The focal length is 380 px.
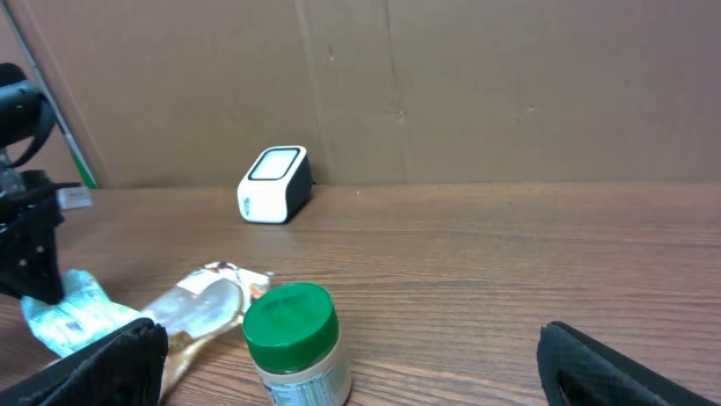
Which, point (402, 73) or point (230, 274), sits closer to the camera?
point (230, 274)

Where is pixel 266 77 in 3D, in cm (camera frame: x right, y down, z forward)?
(-16.5, -22.0, 65.4)

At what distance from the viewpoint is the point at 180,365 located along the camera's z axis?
0.347 m

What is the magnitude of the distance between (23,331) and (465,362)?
49.8cm

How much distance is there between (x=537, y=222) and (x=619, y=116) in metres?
0.192

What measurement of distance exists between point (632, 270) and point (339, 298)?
0.969ft

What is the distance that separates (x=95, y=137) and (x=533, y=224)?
95.0 cm

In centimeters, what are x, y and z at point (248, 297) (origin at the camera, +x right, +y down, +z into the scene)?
(-10.9, 9.2, 36.6)

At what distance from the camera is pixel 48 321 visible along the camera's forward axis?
0.372 meters

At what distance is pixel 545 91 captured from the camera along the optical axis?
1.709 ft

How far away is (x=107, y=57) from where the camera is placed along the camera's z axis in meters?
0.758

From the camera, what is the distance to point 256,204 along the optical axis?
0.581m

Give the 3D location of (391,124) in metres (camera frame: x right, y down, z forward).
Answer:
(0.050, -0.129, 0.618)

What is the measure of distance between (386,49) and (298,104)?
184mm

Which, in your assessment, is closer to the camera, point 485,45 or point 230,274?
point 230,274

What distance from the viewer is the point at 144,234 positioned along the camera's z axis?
0.627m

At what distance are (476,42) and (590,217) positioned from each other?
27.8 cm

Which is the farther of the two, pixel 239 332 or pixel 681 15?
pixel 681 15

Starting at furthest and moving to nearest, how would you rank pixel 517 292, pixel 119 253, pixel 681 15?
pixel 119 253 > pixel 681 15 > pixel 517 292

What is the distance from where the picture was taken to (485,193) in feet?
1.884

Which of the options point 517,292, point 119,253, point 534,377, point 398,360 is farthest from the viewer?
point 119,253

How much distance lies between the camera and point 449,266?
42.3 centimetres

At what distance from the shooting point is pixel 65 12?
742mm
